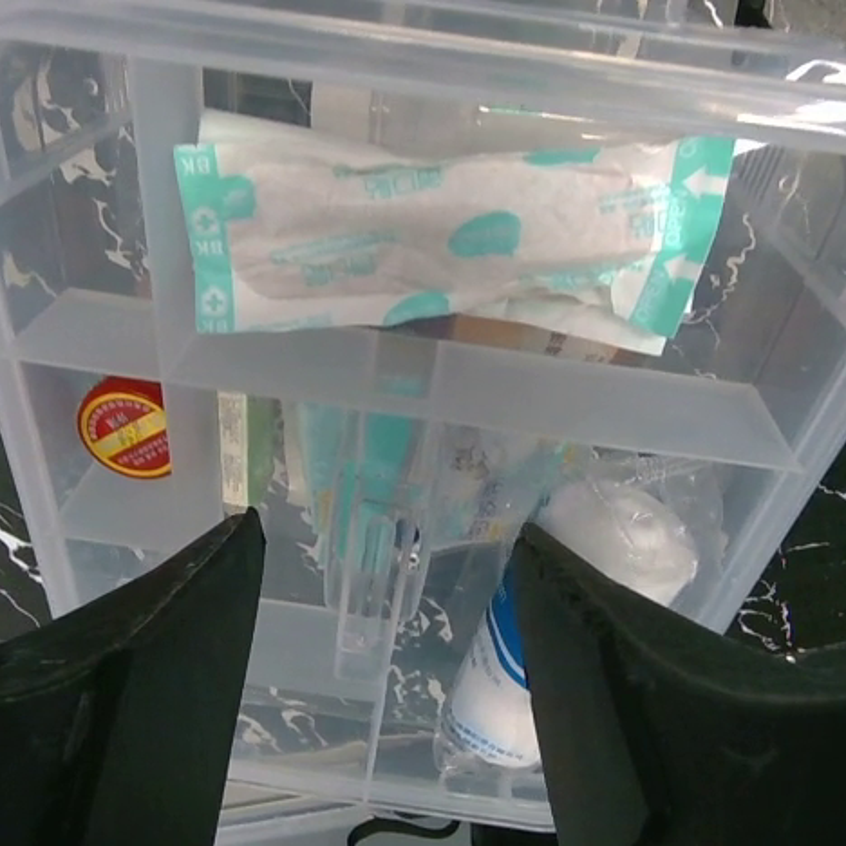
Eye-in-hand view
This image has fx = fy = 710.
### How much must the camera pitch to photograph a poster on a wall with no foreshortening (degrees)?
54 degrees

